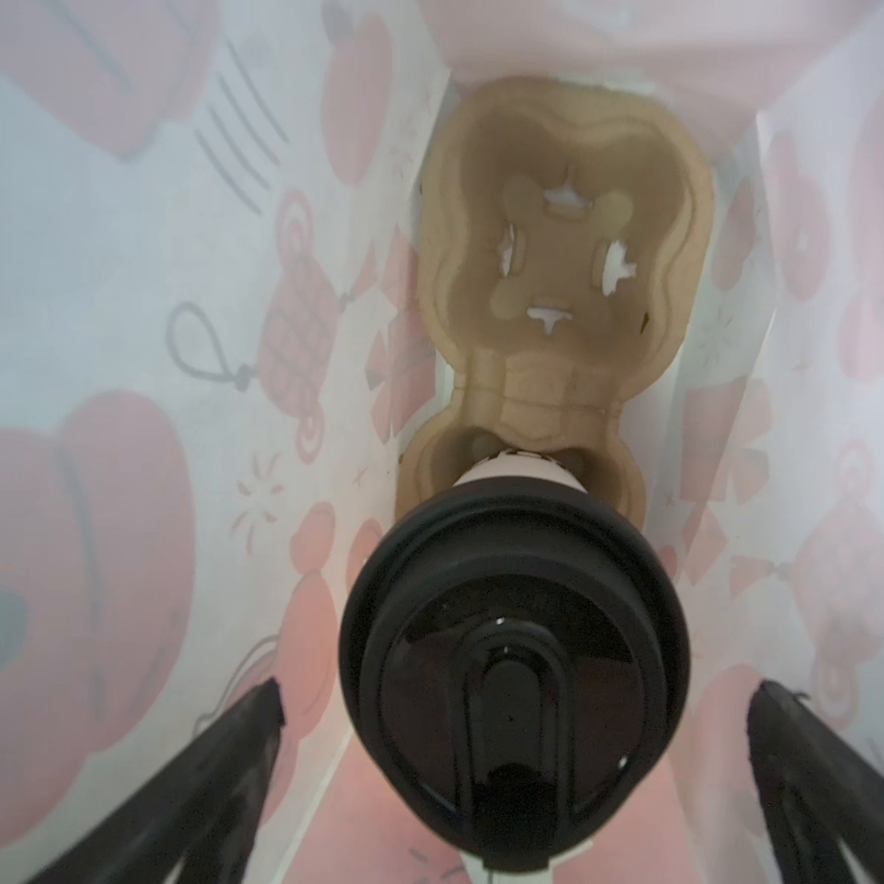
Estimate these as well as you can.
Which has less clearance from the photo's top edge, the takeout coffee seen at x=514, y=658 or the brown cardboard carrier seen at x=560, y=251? The brown cardboard carrier
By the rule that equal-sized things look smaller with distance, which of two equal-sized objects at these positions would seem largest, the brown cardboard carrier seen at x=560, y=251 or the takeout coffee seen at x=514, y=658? The takeout coffee
